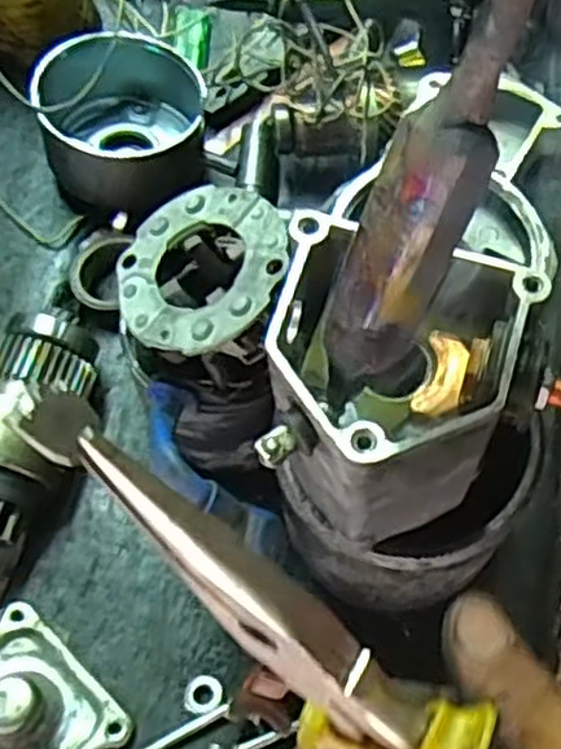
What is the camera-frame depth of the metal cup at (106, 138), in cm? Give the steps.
Edge pixels: (133, 33), (133, 222)
Physical size across the line of sight ≈ 10.8 cm
Apparent size = 222 - 33 = 189 px
Focal length ≈ 860 px
Depth = focal length × physical size / apparent size = 860 × 10.8 / 189 = 49.1 cm
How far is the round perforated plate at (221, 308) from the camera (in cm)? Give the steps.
Edge pixels: (204, 185), (204, 356)
Physical size across the line of sight ≈ 6.9 cm
Apparent size = 356 - 185 = 171 px
Depth = focal length × physical size / apparent size = 860 × 6.9 / 171 = 34.7 cm
